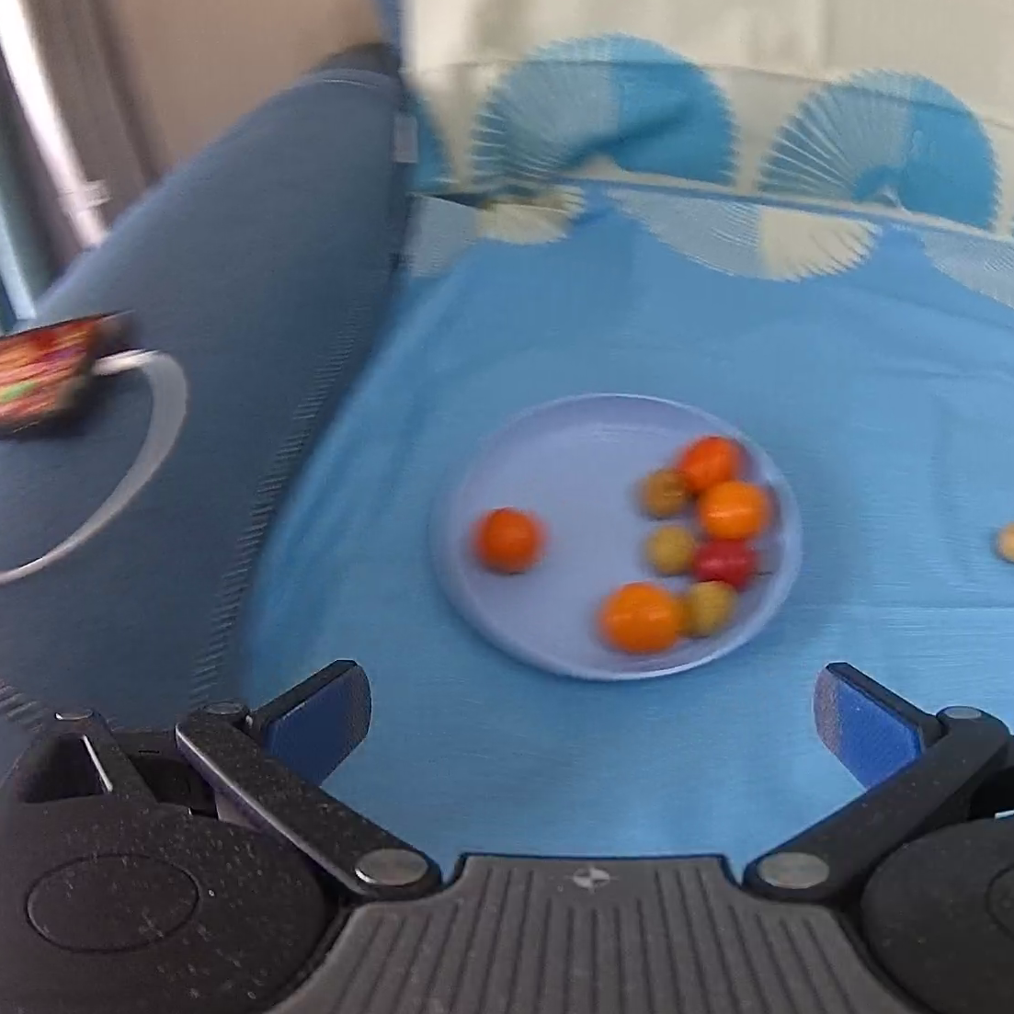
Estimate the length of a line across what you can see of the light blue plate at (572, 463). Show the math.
Real size ≈ 19.8 cm
Edges: (432, 537), (800, 537)
Size in the image = 800 - 432 = 368 px
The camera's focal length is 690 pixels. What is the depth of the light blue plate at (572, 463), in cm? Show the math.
Distance = focal length * real size / size in the image = 690 * 19.8 / 368 = 37.1 cm
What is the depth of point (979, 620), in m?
0.346
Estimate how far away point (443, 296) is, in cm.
51.4
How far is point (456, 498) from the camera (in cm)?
37.8
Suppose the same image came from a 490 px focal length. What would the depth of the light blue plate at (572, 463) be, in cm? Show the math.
Distance = focal length * real size / size in the image = 490 * 19.8 / 368 = 26.4 cm
